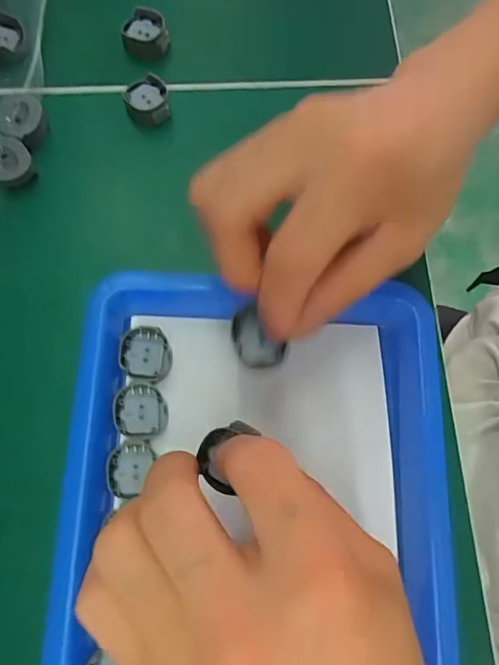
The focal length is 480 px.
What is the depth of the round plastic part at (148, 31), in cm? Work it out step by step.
Edges: (145, 7), (145, 62)
Real size: about 3.5 cm
Size in the image = 62 - 7 = 55 px
Depth = focal length * real size / size in the image = 480 * 3.5 / 55 = 30.5 cm
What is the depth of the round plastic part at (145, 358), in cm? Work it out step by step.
Edges: (150, 326), (151, 383)
Real size: about 3.0 cm
Size in the image = sqrt((151 - 150)^2 + (383 - 326)^2) = 57 px
Depth = focal length * real size / size in the image = 480 * 3.0 / 57 = 25.3 cm
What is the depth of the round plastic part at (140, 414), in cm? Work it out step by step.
Edges: (141, 382), (141, 438)
Real size: about 2.8 cm
Size in the image = 438 - 382 = 56 px
Depth = focal length * real size / size in the image = 480 * 2.8 / 56 = 24.0 cm
